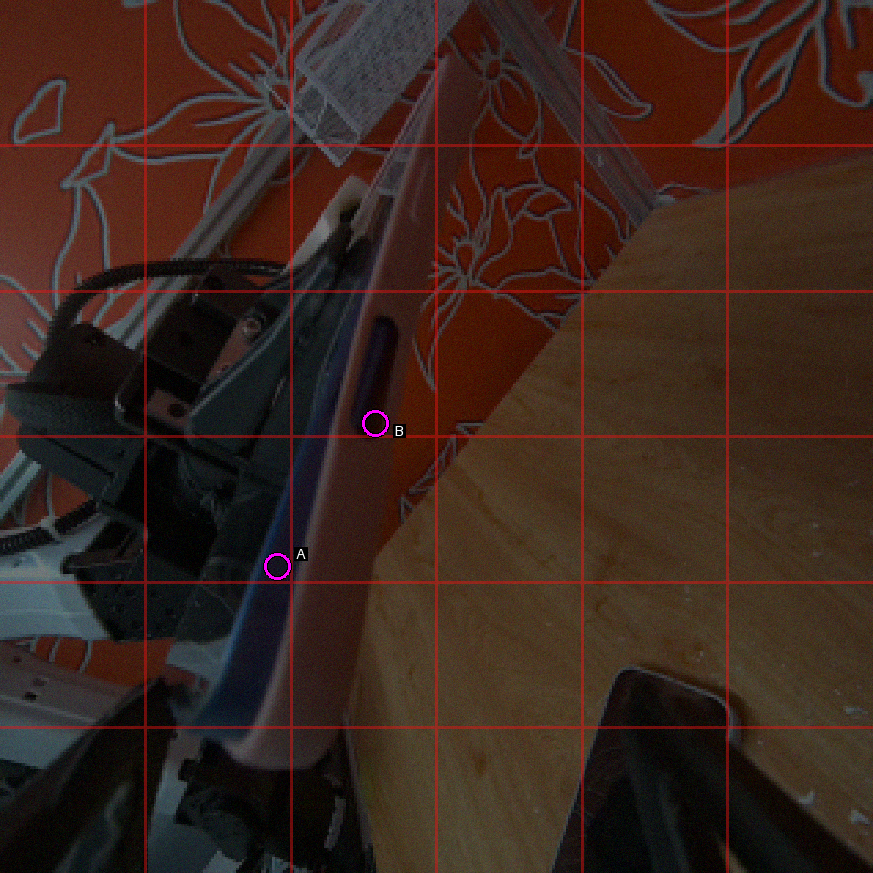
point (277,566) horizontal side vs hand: Left
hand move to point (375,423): Left: 0.3 cm; up: 5.4 cm; forward: 0.5 cm
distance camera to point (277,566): 6.2 cm
